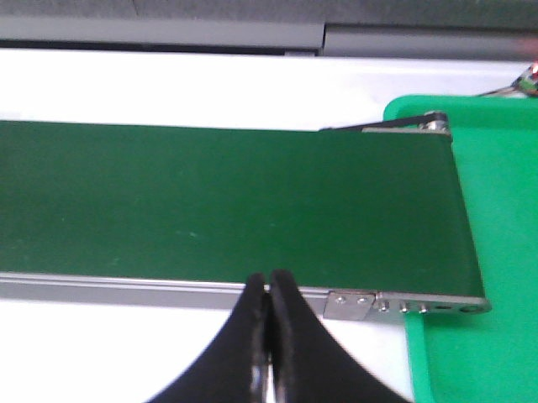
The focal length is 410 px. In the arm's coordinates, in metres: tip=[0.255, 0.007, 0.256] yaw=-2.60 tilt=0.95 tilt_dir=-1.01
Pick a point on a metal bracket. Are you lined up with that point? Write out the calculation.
Metal bracket: pixel (345, 306)
Going straight down, the gripper lands at: (288, 396)
Error right in the picture ≈ 0.046 m
Error up in the picture ≈ 0.065 m
Picture right, in the arm's axes = (cos(yaw), sin(yaw)) = (cos(-2.60), sin(-2.60)) = (-0.857, -0.516)
Picture up, in the arm's axes = (-sin(yaw), cos(yaw)) = (0.516, -0.857)
Move = error right * picture right + error up * picture up = 0.046 * (-0.857, -0.516) + 0.065 * (0.516, -0.857) = (-0.006, -0.079) m
New position = tip + move = (0.255, 0.007) + (-0.006, -0.079) = (0.249, -0.072) m
Length of the move = sqrt((-0.006)^2 + (-0.079)^2) = 0.079 m
Lined up (within 0.02 m)? 0.079 >= 0.02, so no
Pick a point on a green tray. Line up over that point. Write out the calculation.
Green tray: pixel (481, 357)
Going straight down, the gripper lands at: (288, 396)
Error right in the picture ≈ 0.154 m
Error up in the picture ≈ 0.035 m
Picture right, in the arm's axes = (cos(yaw), sin(yaw)) = (cos(-2.60), sin(-2.60)) = (-0.857, -0.516)
Picture up, in the arm's axes = (-sin(yaw), cos(yaw)) = (0.516, -0.857)
Move = error right * picture right + error up * picture up = 0.154 * (-0.857, -0.516) + 0.035 * (0.516, -0.857) = (-0.114, -0.109) m
New position = tip + move = (0.255, 0.007) + (-0.114, -0.109) = (0.141, -0.102) m
Length of the move = sqrt((-0.114)^2 + (-0.109)^2) = 0.158 m
Lined up before moving (within 0.02 m)? 0.158 >= 0.02, so no
